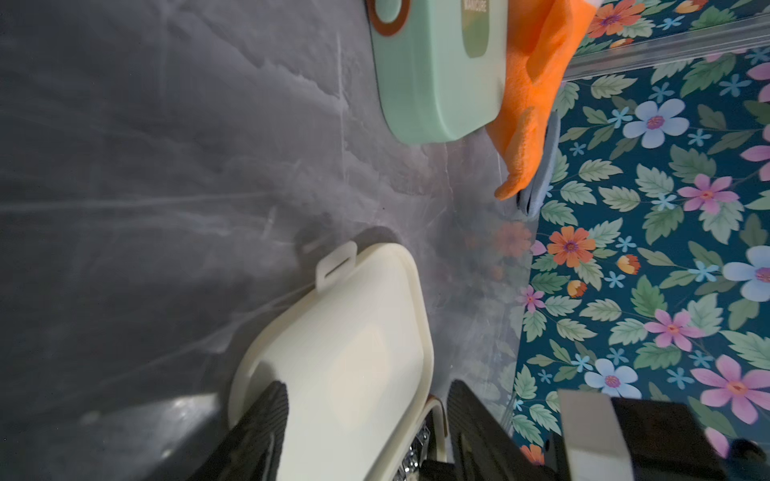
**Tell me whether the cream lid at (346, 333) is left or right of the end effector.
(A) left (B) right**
A

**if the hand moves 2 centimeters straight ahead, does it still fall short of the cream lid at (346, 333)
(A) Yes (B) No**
A

